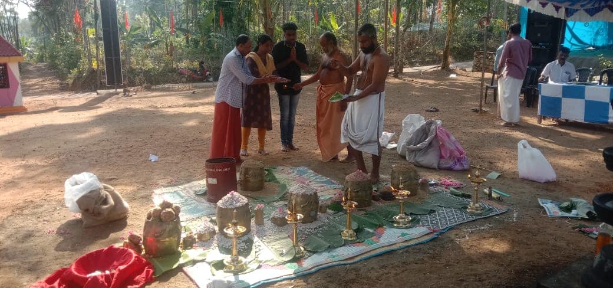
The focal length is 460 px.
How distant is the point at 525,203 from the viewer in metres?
4.68

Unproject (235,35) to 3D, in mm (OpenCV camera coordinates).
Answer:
(-2855, -4372, 18391)

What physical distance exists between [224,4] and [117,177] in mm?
13982

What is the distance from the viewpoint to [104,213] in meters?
4.02

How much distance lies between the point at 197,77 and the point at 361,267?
1407cm

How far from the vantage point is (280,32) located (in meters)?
17.4

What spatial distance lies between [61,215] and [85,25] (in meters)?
14.5

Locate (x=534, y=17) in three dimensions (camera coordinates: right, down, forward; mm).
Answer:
(6077, -3373, 12203)

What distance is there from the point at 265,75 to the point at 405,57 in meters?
16.0

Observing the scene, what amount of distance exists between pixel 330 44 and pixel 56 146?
459 centimetres

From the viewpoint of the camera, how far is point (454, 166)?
5.78 metres

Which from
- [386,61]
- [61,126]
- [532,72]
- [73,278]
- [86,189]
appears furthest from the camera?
[532,72]

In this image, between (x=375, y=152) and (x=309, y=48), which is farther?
(x=309, y=48)

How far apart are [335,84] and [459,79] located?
10.4 metres

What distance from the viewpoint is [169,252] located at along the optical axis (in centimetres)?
347

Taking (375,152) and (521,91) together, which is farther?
(521,91)

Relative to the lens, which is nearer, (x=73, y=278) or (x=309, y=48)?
(x=73, y=278)

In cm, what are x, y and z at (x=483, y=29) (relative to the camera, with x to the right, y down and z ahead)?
(860, -556, 2228)

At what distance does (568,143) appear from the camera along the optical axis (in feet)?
23.4

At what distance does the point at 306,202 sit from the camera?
4055mm

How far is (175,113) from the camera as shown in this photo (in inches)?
387

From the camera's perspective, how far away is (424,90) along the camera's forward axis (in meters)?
12.8

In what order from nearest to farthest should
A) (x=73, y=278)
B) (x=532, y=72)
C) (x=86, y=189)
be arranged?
1. (x=73, y=278)
2. (x=86, y=189)
3. (x=532, y=72)
